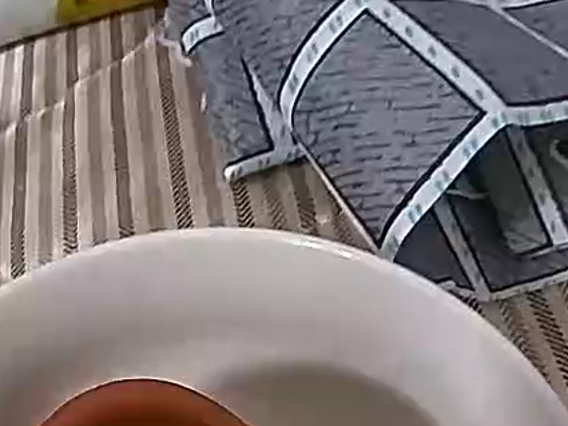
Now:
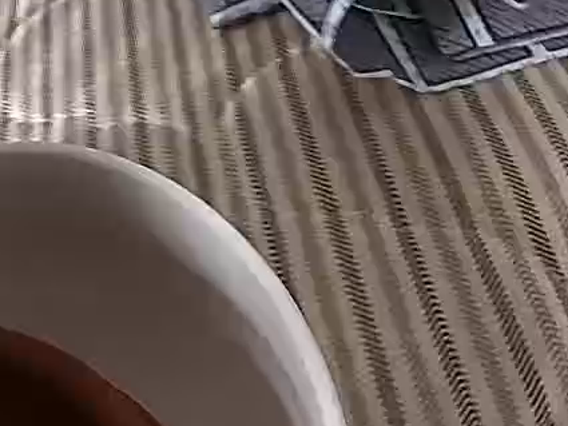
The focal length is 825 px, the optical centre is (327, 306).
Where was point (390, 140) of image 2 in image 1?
hidden
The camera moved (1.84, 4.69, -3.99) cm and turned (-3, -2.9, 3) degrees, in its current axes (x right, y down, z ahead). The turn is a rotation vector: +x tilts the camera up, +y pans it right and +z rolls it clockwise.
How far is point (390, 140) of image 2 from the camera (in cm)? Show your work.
Match in image 1: hidden, so can't triangulate
Depth by eye: about 22.5 cm
